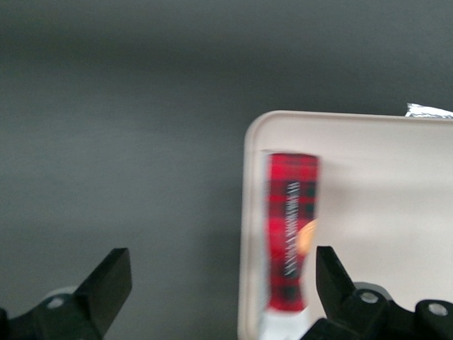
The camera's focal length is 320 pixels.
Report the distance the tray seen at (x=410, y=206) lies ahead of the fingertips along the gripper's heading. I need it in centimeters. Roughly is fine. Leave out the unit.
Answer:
18
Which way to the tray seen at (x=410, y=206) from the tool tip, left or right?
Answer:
right
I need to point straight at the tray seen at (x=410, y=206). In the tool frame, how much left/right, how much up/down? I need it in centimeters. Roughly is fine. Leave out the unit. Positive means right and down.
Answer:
(20, 4)
